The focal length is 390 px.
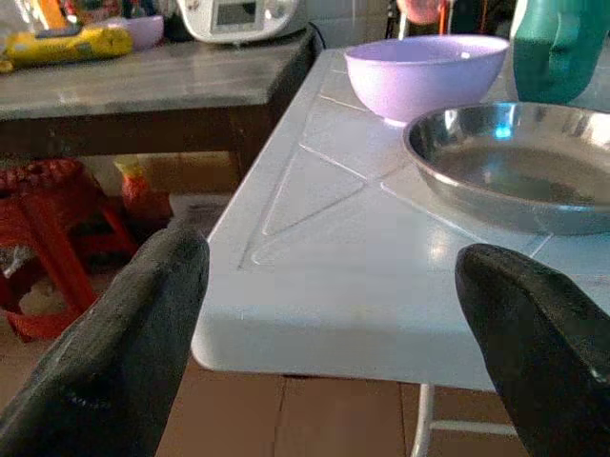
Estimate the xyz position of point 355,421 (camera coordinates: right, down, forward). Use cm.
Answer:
(10.7, 42.9, 84.6)

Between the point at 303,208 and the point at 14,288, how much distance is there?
1.176 meters

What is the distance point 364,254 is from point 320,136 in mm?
189

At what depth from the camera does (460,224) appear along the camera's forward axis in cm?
22.2

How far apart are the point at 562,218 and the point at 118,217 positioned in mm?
1170

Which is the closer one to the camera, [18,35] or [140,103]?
[140,103]

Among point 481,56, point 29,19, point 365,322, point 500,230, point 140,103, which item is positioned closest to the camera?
point 365,322

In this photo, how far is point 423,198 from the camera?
249 mm

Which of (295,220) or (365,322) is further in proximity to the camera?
(295,220)

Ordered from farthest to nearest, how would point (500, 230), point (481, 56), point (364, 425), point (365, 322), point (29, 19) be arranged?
point (29, 19), point (364, 425), point (481, 56), point (500, 230), point (365, 322)

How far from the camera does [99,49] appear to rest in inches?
34.22

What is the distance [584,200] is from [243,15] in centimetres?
80.7

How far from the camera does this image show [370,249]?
208 millimetres

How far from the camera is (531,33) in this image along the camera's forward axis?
13.65 inches

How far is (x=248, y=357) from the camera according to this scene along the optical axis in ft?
0.614

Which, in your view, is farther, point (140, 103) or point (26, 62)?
point (26, 62)

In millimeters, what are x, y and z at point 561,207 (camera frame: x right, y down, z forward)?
(119, -9, 180)

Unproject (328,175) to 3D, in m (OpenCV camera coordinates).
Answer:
(0.016, -0.038, 0.291)

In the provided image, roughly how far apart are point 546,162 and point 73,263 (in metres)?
1.026

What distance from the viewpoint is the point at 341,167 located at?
0.986ft

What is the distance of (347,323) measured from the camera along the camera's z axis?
168 mm

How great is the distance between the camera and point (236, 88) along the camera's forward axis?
56.0 cm

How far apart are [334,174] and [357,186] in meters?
0.026
